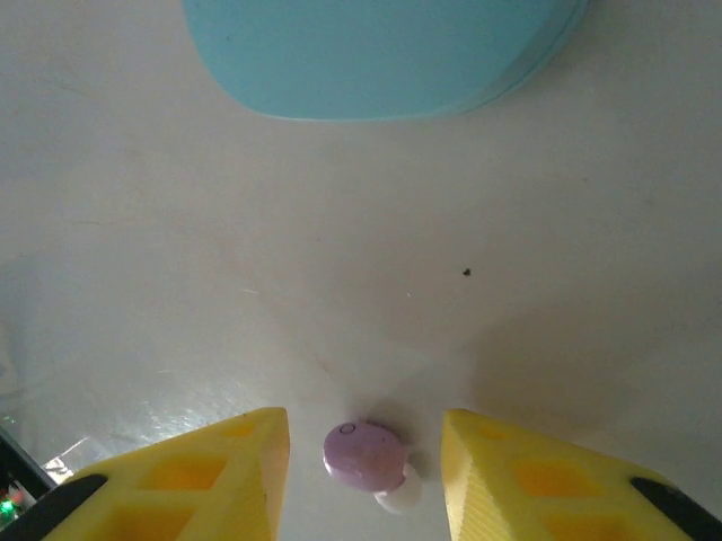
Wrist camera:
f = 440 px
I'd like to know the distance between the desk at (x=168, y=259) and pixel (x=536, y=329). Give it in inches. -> 4.4
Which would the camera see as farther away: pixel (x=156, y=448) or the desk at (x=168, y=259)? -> desk at (x=168, y=259)
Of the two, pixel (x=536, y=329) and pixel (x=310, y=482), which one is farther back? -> pixel (x=310, y=482)
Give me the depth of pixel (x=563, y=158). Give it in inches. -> 2.8
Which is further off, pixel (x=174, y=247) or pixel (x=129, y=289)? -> pixel (x=129, y=289)
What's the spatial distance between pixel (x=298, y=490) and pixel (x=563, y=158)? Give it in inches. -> 5.2
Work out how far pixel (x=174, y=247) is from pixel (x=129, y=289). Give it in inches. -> 1.5
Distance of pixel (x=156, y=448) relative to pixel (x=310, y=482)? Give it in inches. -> 3.3
